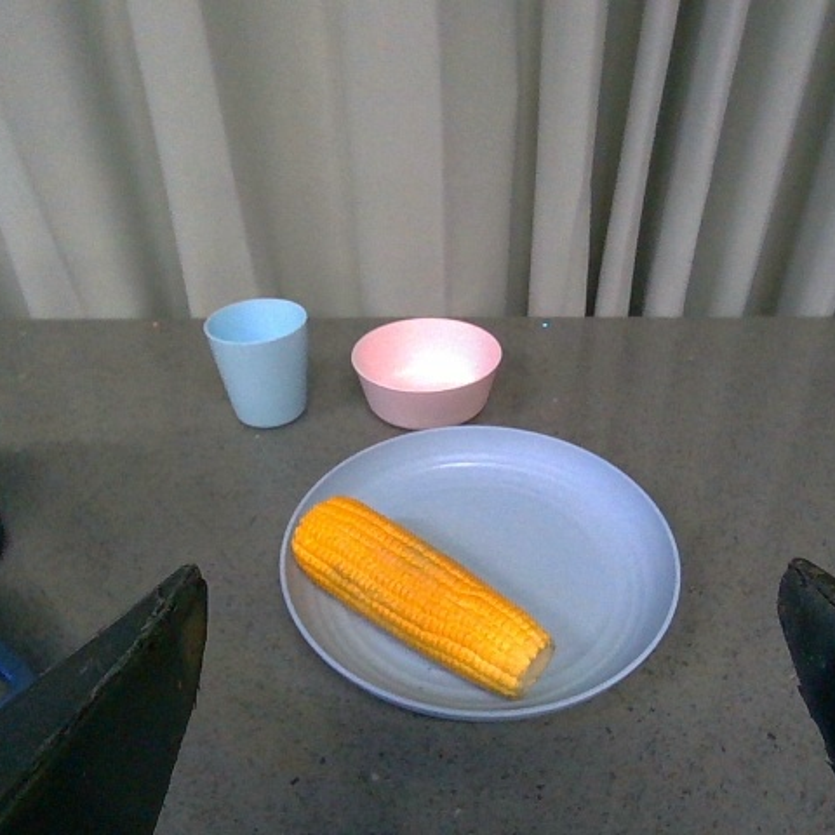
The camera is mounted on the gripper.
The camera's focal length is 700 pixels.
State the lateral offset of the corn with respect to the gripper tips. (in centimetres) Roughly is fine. left 2 cm
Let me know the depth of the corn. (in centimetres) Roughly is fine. 36 cm
